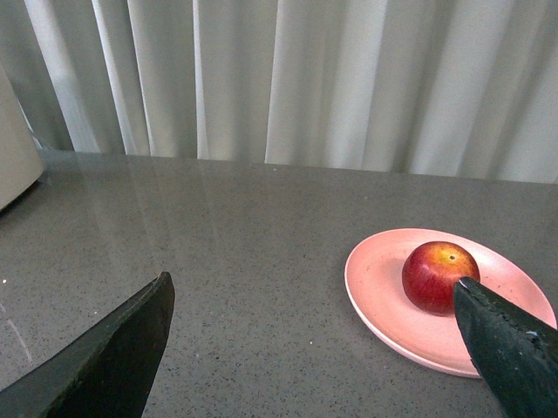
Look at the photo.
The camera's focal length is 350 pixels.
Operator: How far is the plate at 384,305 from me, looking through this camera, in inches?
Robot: It's about 16.0 in away.
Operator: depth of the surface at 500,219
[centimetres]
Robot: It's about 57.4 cm away.
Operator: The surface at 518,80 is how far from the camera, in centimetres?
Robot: About 60.5 cm from the camera.
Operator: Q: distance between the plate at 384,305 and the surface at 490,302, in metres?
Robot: Around 0.341 m, point to point.
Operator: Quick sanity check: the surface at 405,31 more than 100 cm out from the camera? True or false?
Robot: false
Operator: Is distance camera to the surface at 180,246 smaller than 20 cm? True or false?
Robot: false
